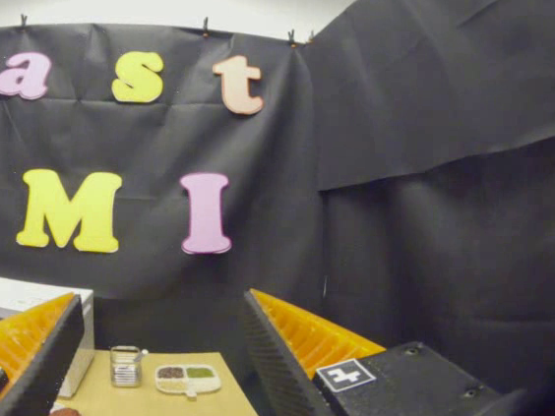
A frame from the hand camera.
What is the depth value of the basket at x=125, y=364 (m)? Reply in plain English.
The camera is 0.688 m from the basket at x=125, y=364.
How much more distant than point x=5, y=278 is point x=300, y=220 (m)? Reply in plain English.
That's about 0.474 m.
From the camera, how far is point x=134, y=294 (m)? Reply in plain English.
Around 0.946 m.
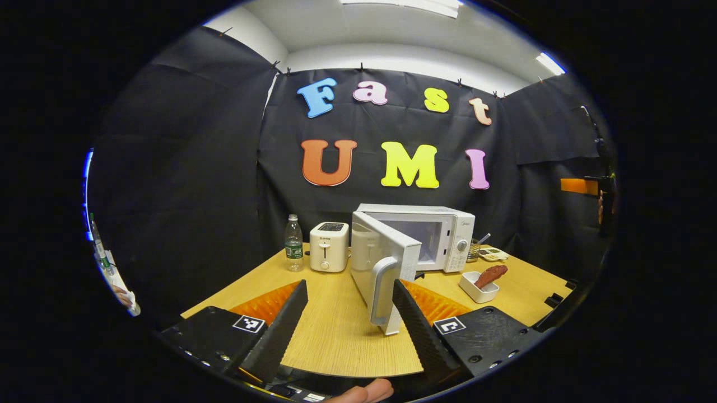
What is the depth value of the bottle at x=293, y=243 (m)? Reply in plain English.
The camera is 0.529 m from the bottle at x=293, y=243.
How much more distant than the door at x=386, y=268 is the small white tray at x=473, y=291 (m)? Reply in plain English.
That's about 0.119 m.
From the camera, how far is the toaster at x=329, y=254 (m)? Reply in plain English.
Around 0.541 m.
